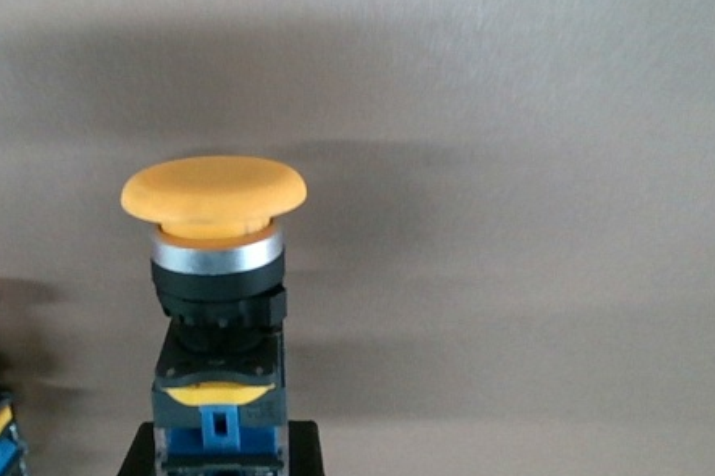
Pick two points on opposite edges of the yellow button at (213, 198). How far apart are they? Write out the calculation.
Real span ~ 4.3 cm
Opposite edges: (121, 198), (305, 198)
Span in pixels = 305 - 121 = 184 px
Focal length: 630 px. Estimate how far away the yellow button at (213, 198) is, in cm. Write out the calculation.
Distance = focal length * real span / span in pixels = 630 * 4.3 / 184 = 14.7 cm
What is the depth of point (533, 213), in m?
0.18
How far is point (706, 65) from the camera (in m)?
0.16
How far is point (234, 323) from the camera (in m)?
0.14
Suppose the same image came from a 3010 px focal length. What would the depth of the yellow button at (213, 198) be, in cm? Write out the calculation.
Distance = focal length * real span / span in pixels = 3010 * 4.3 / 184 = 70.3 cm
